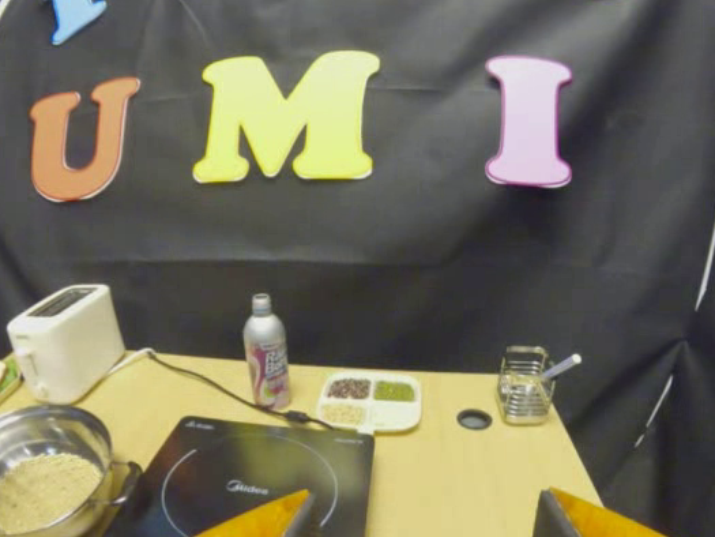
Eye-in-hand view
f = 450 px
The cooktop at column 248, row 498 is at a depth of 39.9 cm.
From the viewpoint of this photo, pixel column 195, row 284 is 87.4 cm away.
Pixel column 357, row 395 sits 66.7 cm from the camera.
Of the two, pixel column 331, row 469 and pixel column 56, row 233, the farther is pixel column 56, row 233.
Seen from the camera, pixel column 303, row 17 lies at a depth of 77.7 cm.
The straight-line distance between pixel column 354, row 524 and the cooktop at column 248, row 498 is 12.2 cm.
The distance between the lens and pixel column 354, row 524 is 35.8 cm.
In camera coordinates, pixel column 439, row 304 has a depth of 84.3 cm.
